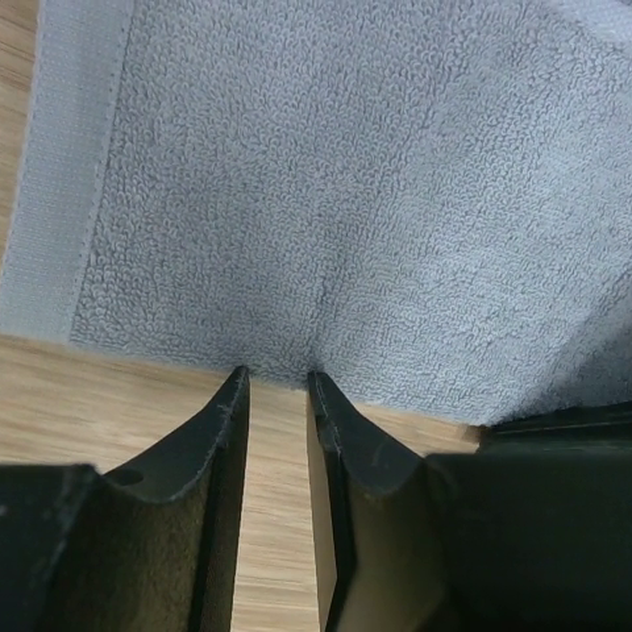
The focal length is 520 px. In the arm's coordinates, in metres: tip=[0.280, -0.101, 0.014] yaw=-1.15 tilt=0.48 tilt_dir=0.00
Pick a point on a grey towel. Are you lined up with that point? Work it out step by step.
Grey towel: at (441, 203)
Going straight down, the gripper lands at: (278, 376)
Offset right in the image ≈ 0.043 m
Offset up in the image ≈ 0.050 m
Image right, in the arm's axes = (cos(yaw), sin(yaw)) = (cos(-1.15), sin(-1.15)) = (0.408, -0.913)
Image up, in the arm's axes = (-sin(yaw), cos(yaw)) = (0.913, 0.408)
Move = offset right * image right + offset up * image up = 0.043 * (0.408, -0.913) + 0.050 * (0.913, 0.408) = (0.063, -0.019) m
Target = tip + move = (0.280, -0.101) + (0.063, -0.019) = (0.343, -0.120) m
Distance to move = sqrt(0.063^2 + (-0.019)^2) = 0.066 m
Lined up (within 0.02 m)? 0.066 >= 0.02, so no
